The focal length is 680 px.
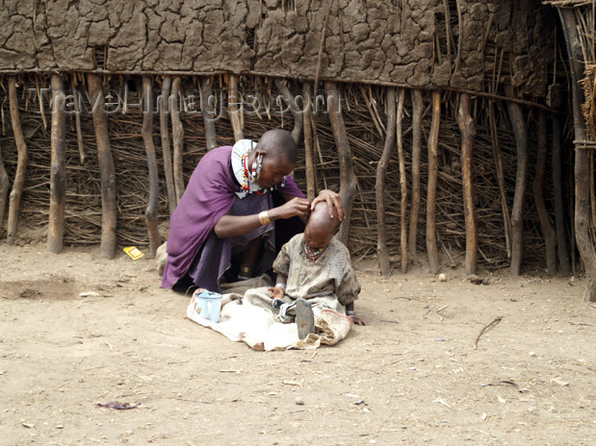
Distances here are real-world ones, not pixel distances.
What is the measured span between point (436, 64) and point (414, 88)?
29 cm

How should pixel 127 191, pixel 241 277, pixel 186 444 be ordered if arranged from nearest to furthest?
pixel 186 444 < pixel 241 277 < pixel 127 191

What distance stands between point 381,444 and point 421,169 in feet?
13.0

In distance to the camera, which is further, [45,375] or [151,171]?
[151,171]

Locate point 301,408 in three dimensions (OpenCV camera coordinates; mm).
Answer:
(18, 878, 3203)

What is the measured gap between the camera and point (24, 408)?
308cm

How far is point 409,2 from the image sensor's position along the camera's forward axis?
6.08 m

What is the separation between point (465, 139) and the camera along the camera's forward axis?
6210 millimetres

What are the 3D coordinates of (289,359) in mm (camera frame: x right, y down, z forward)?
(-50, 790, 3925)

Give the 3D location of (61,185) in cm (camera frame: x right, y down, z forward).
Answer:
(-223, -36, 641)

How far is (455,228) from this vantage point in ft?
21.2

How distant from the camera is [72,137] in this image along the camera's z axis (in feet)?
21.4

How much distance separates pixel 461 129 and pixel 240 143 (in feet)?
7.23

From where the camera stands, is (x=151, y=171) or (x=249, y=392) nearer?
(x=249, y=392)

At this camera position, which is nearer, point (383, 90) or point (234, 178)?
point (234, 178)

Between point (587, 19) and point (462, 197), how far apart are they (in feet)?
6.45

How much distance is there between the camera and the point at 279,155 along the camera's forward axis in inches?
191

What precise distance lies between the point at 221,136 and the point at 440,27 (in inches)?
88.9

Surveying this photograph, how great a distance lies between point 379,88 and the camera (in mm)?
6295

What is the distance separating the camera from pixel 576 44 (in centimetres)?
514

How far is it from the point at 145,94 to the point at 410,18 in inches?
99.4

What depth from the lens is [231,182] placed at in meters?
5.14

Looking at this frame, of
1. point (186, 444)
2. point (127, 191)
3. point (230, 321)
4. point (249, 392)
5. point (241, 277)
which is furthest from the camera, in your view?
point (127, 191)
